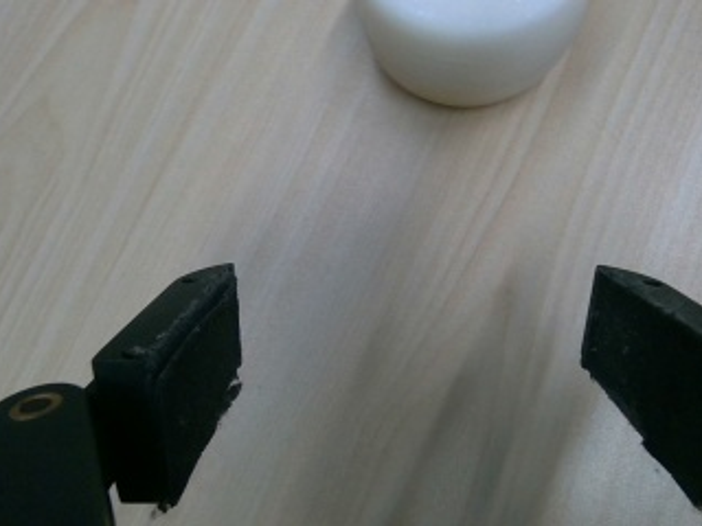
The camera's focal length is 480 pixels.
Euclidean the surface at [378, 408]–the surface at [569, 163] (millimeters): 94
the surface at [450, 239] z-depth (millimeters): 145
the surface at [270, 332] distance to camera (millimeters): 152
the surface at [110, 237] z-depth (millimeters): 171
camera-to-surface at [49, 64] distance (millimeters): 190
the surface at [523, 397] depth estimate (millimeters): 133
